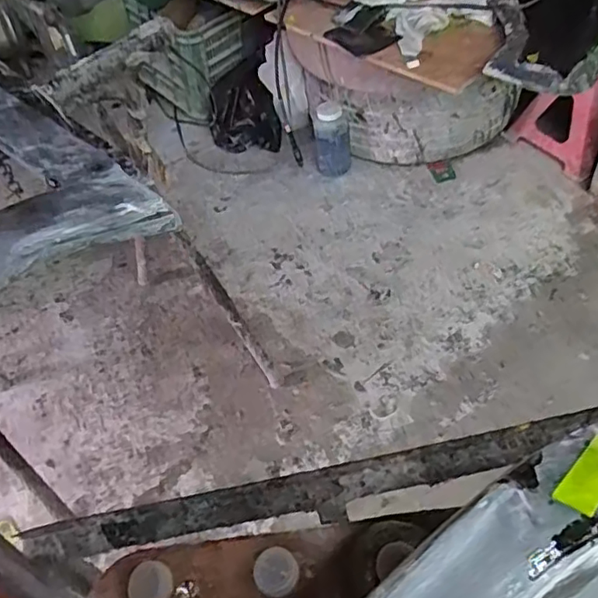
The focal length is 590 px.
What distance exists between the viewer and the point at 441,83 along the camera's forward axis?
1098 mm

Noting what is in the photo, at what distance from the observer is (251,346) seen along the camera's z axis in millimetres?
1201

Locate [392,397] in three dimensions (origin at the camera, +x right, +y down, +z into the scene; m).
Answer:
(0.189, 0.198, 1.193)

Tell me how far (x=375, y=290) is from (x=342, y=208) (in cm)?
30.4

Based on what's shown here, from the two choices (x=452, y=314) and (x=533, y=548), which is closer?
(x=533, y=548)

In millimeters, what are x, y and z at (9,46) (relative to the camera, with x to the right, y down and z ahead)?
(-1190, -1040, 2433)

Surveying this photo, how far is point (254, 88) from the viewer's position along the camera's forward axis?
1697mm

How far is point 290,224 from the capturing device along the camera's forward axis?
1.551 m

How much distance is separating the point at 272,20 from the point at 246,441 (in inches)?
38.06

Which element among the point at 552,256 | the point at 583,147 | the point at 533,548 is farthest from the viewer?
the point at 583,147

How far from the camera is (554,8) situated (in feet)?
3.522

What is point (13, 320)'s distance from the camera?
4.901 feet

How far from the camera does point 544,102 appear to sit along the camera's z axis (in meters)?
1.579

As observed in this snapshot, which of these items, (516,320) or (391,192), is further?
(391,192)

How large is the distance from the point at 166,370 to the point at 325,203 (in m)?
0.612

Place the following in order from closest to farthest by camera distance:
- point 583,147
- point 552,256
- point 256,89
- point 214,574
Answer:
point 214,574 → point 552,256 → point 583,147 → point 256,89

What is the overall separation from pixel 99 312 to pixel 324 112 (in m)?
0.769

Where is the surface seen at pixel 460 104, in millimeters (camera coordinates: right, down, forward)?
(398, -478, 1455)

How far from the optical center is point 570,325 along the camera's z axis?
123.3cm

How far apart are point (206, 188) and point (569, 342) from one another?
105.3 cm

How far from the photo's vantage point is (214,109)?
1.745 m

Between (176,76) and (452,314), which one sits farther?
(176,76)

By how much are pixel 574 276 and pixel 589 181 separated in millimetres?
315
